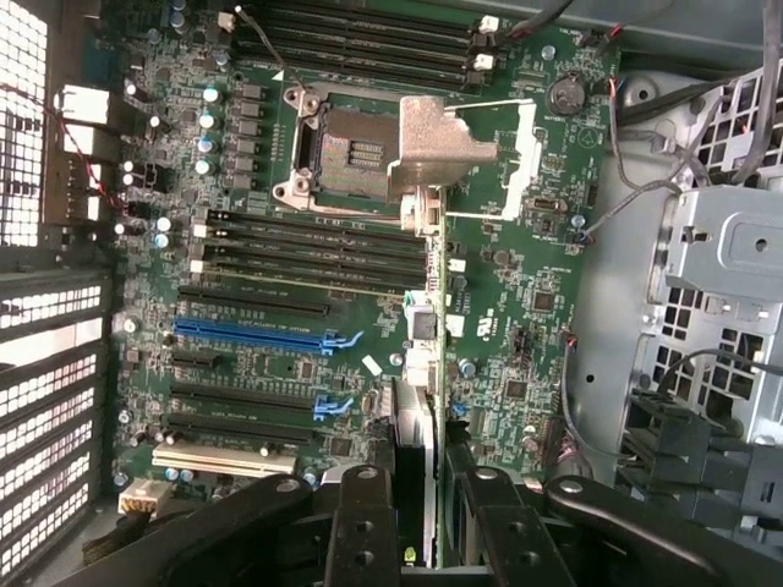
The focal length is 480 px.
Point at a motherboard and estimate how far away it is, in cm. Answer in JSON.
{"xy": [349, 250], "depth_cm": 29.2}
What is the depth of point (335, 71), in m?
0.282
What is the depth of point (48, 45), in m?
0.243
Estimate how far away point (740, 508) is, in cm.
23.8
